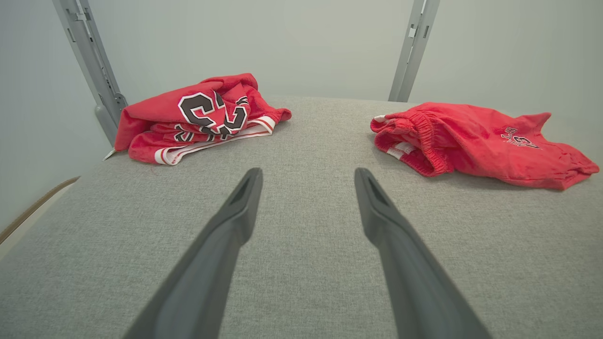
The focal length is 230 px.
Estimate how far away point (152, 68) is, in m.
0.769
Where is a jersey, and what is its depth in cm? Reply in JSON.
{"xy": [188, 123], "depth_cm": 28.8}
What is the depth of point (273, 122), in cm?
34.8
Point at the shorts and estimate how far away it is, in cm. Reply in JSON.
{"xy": [471, 141], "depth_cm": 26.6}
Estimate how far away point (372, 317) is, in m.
0.183
